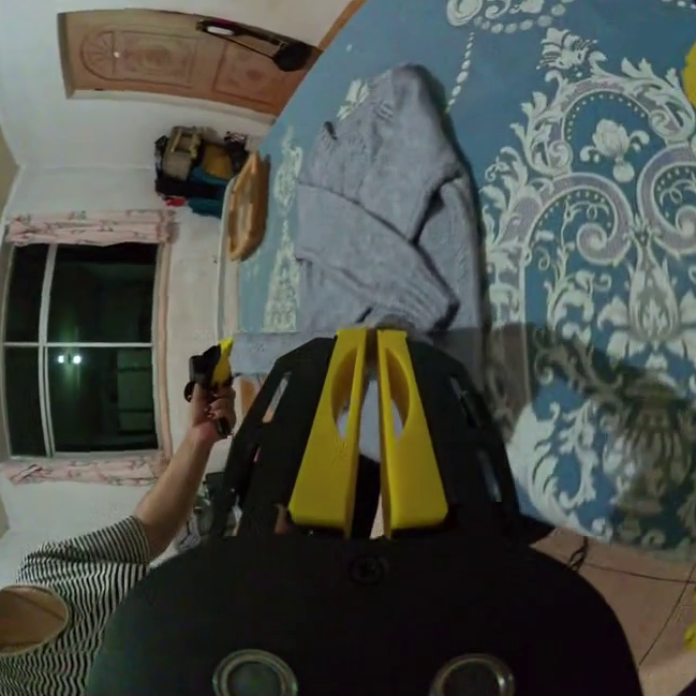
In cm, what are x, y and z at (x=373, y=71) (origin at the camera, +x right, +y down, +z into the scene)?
(3.9, -51.6, 41.6)

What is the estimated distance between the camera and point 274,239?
880mm

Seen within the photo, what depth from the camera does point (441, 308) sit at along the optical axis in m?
0.288

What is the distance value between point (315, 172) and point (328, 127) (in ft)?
0.340

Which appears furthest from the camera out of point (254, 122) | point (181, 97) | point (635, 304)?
point (254, 122)

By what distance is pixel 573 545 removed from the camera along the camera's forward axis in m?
0.557

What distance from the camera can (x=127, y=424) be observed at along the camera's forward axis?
2790 mm

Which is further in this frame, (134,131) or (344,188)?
(134,131)

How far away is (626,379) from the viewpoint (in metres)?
0.158

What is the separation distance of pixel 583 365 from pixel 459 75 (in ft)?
1.209

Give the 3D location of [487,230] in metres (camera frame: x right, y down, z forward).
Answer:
(0.138, -0.118, 0.266)

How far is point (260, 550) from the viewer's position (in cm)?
4.9

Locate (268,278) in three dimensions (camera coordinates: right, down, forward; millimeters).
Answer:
(-253, -219, 917)

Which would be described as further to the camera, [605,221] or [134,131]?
[134,131]

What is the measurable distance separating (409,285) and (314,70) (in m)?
0.806

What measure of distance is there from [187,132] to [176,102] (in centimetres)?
32.9

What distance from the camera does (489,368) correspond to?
26.8 centimetres

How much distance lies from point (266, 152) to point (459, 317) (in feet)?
3.548

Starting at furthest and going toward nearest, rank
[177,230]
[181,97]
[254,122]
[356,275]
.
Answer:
[177,230], [254,122], [181,97], [356,275]

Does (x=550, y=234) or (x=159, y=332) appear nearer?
(x=550, y=234)

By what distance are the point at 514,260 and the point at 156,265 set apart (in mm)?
3678

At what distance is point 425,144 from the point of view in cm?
29.2

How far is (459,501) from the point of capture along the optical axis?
0.201 feet
